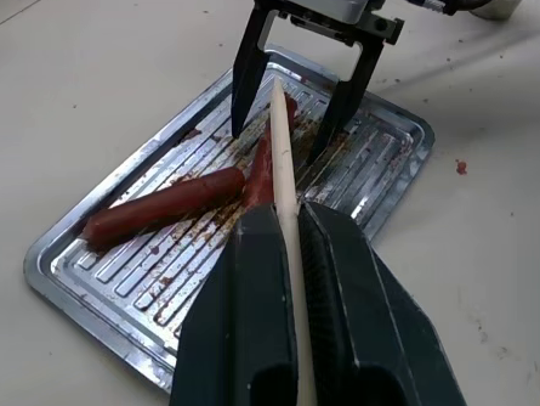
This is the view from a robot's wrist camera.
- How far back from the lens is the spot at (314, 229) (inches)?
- 3.2 inches
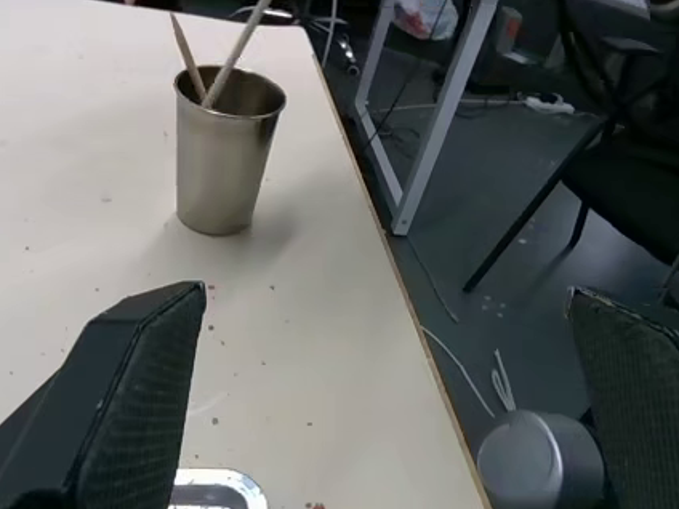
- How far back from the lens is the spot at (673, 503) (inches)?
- 2.9 inches
